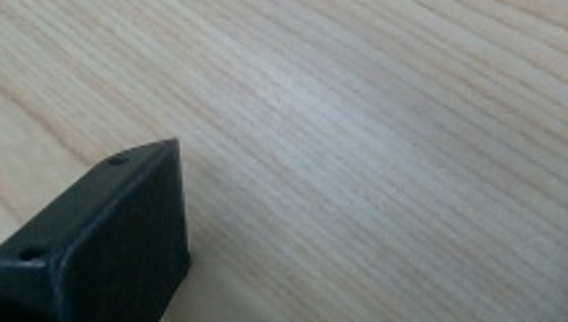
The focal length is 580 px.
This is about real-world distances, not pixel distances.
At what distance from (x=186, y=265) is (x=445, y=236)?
4.6 centimetres

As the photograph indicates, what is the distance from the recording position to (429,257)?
0.322ft

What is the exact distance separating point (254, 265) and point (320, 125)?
3.0 centimetres

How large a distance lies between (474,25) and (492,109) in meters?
0.022

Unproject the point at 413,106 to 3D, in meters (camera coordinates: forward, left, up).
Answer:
(0.112, -0.026, 0.011)

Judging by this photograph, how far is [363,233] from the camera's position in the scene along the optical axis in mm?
102

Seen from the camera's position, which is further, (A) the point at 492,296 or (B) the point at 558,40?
(B) the point at 558,40

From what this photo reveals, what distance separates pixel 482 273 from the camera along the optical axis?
0.096m

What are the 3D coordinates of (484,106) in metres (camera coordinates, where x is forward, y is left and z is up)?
(0.110, -0.040, 0.011)

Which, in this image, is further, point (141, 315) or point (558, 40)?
point (558, 40)

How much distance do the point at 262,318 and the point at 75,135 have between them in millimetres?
53

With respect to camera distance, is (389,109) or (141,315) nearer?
(141,315)

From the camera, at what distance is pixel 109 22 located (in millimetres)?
131

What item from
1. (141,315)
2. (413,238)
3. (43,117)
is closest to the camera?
(141,315)

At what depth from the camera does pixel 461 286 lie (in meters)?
0.095

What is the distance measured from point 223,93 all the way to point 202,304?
0.140ft

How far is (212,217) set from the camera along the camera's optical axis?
0.350ft

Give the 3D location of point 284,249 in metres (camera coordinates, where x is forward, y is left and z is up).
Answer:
(0.102, 0.000, -0.016)

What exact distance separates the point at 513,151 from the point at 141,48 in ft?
0.263

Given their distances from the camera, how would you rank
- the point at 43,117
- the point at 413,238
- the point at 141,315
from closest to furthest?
the point at 141,315
the point at 413,238
the point at 43,117

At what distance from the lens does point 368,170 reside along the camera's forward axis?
10.7 centimetres

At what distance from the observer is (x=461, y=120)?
0.359 feet

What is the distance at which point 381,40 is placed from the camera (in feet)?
0.395
